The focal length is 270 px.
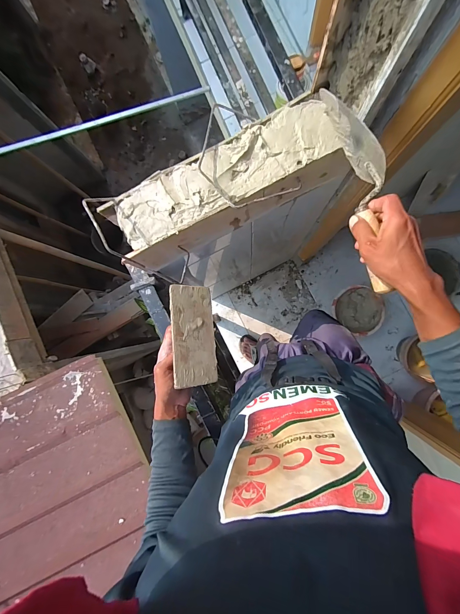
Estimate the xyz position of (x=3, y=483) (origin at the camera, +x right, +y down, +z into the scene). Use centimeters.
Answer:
(-106.3, 82.7, 127.5)

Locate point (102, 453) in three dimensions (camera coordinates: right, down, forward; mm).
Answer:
(-620, 708, 1319)

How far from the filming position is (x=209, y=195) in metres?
0.48

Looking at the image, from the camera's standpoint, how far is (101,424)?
1327mm

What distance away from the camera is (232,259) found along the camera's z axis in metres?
1.53

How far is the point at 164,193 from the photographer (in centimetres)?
48.8

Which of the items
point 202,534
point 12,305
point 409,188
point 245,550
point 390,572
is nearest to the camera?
point 390,572

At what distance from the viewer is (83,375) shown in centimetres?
135.1

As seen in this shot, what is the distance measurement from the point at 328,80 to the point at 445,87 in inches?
6.95

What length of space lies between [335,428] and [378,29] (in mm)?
484

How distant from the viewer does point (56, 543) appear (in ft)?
4.12

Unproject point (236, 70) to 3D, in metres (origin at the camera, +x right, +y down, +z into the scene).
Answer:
(0.032, -1.101, 1.266)

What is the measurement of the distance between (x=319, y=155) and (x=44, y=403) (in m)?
1.56

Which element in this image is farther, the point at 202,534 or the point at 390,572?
the point at 202,534

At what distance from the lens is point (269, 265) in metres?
1.51

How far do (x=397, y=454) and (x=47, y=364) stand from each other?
6.482ft

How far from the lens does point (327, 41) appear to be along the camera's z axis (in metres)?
0.39

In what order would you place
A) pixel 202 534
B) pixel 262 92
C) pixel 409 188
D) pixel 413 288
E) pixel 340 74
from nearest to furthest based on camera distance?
1. pixel 202 534
2. pixel 413 288
3. pixel 340 74
4. pixel 262 92
5. pixel 409 188

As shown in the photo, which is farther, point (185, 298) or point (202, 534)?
point (185, 298)

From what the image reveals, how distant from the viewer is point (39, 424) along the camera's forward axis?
1329mm

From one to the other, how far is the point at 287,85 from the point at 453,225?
4.265ft

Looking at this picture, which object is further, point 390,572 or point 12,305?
point 12,305

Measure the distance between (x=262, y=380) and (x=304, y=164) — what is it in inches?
16.23
